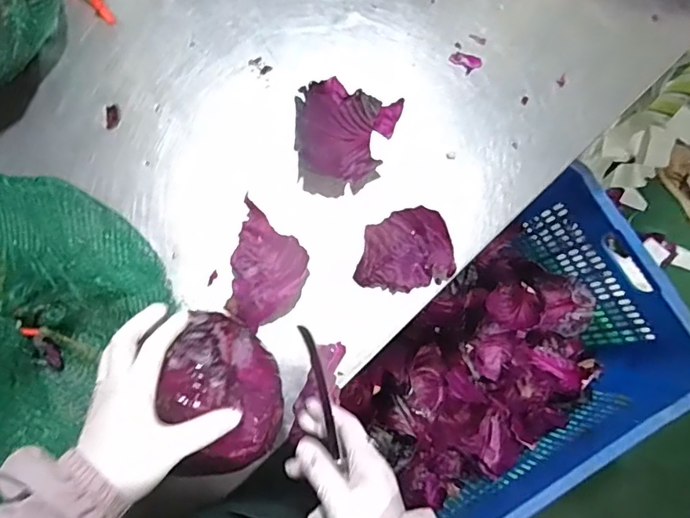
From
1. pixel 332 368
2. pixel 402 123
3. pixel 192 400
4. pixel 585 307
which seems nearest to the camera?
pixel 192 400

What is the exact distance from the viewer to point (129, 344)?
398mm

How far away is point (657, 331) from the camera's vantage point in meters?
0.86

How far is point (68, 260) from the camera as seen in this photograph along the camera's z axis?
46.9 cm

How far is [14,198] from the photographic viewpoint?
49.0 centimetres

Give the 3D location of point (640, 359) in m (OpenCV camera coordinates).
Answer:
(0.501, 0.170, 0.912)

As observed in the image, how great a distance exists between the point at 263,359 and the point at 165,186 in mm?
260

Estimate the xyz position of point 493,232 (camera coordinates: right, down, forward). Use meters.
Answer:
(0.163, -0.029, 0.580)

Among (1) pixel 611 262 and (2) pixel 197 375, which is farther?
(1) pixel 611 262

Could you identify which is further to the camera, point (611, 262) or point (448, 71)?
point (611, 262)

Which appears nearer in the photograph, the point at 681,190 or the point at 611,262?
the point at 611,262

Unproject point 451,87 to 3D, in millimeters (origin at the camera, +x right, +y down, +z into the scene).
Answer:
(124, -202, 614)

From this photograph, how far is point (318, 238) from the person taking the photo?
0.57m

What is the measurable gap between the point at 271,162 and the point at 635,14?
1.572 feet

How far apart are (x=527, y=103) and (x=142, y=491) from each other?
0.56m

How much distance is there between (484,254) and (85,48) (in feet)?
2.58

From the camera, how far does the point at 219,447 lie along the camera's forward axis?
15.38 inches

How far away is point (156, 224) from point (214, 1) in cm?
29.4

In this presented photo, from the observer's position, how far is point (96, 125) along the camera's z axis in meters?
0.59

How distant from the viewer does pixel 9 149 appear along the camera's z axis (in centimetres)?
57.9

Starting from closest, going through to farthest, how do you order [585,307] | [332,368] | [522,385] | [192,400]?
[192,400]
[332,368]
[522,385]
[585,307]

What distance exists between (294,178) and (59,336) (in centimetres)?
30.4

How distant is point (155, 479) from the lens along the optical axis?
353mm
